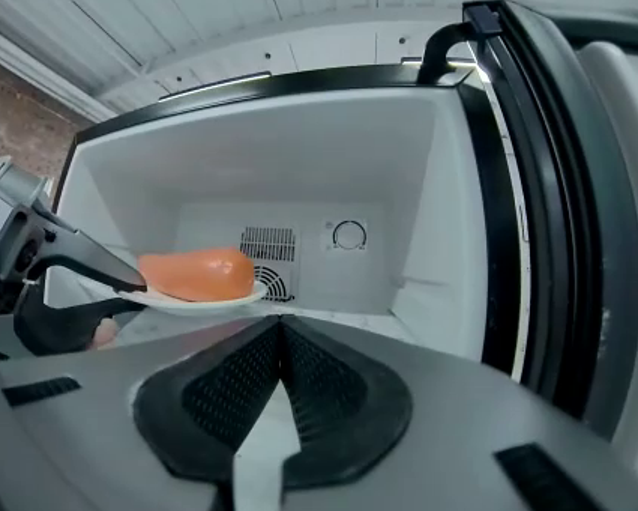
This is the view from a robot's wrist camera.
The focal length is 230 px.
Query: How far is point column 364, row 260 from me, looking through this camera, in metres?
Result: 0.305 m
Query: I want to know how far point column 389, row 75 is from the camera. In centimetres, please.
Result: 10.8 cm
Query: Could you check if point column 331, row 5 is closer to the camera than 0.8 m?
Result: Nope
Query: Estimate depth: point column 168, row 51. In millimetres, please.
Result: 1227 mm
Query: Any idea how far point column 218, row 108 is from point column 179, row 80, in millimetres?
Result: 2618 mm
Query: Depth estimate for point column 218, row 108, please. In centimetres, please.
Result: 12.4 cm
